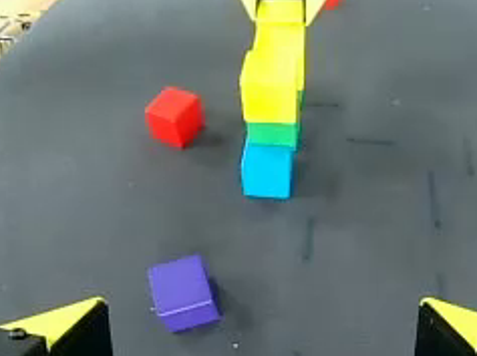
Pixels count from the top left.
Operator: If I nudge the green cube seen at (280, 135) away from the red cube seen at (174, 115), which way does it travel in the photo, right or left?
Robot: right
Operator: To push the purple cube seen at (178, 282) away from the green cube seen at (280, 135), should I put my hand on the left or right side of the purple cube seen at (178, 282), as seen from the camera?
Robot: right
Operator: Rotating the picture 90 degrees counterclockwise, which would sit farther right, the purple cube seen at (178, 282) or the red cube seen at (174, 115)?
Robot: the purple cube
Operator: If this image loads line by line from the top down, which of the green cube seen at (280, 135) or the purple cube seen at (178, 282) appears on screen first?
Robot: the green cube
